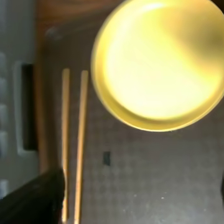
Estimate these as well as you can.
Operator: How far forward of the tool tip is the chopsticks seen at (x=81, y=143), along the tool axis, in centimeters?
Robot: 18.6 cm
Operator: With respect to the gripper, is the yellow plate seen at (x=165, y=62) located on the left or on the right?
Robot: Right
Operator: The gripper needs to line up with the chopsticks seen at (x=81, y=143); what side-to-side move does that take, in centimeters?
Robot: Left by 9.2 cm
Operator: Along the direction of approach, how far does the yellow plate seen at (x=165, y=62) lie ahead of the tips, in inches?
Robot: 8.1 in
